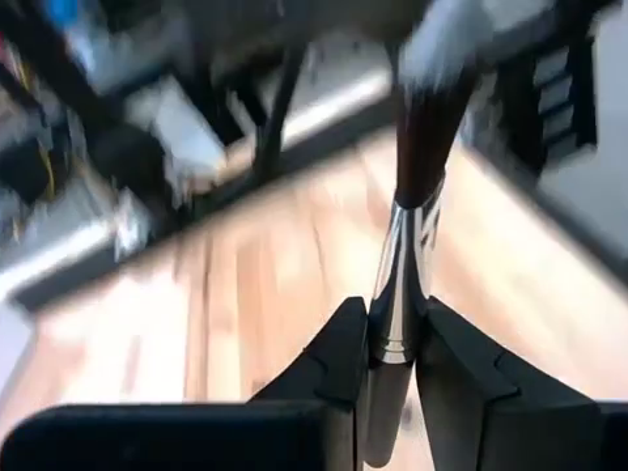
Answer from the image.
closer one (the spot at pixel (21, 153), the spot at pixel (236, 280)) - The spot at pixel (236, 280).
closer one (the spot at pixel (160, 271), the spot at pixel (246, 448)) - The spot at pixel (246, 448).
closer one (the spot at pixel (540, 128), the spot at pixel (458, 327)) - The spot at pixel (458, 327).
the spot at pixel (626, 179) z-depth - 127.2cm.
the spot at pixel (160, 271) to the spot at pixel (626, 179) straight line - 141.8cm.
